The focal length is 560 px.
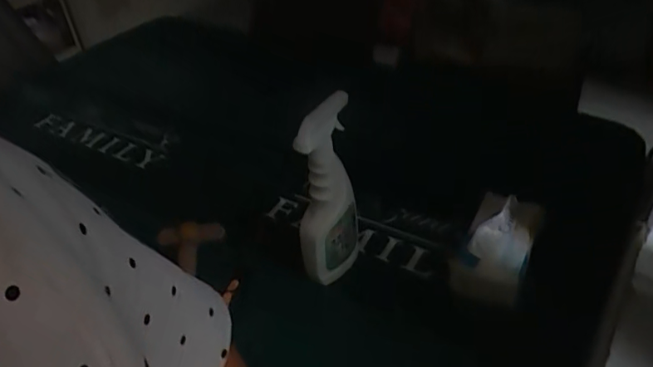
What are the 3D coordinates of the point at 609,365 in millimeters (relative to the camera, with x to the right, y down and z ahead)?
(246, 159, 489)

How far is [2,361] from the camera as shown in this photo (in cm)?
19.1

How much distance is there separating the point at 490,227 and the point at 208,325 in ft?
1.598

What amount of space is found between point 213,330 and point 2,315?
14.9 centimetres

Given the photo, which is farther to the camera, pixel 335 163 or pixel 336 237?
pixel 336 237

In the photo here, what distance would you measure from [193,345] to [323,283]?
1.503 feet

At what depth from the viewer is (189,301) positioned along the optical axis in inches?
12.50

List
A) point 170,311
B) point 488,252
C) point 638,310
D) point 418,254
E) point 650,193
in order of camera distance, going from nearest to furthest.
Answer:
1. point 170,311
2. point 638,310
3. point 650,193
4. point 488,252
5. point 418,254

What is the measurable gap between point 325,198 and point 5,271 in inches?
20.25

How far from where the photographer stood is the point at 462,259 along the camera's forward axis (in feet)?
2.449

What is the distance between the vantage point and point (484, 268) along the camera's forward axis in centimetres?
74.4

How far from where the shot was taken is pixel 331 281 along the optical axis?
0.776 metres

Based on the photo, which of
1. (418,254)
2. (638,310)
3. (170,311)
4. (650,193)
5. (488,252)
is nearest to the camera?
(170,311)

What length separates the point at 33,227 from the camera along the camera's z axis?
209 millimetres

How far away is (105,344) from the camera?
22.3cm

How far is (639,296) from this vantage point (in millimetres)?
552

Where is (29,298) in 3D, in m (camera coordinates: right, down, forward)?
(-0.108, 0.042, 0.204)

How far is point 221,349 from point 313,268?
1.372ft

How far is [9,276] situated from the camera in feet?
0.658

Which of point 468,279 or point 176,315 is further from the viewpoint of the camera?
point 468,279

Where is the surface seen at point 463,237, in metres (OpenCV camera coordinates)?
(0.194, 0.077, 0.793)

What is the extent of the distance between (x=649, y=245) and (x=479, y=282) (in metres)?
0.218

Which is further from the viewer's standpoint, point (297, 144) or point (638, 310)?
point (297, 144)
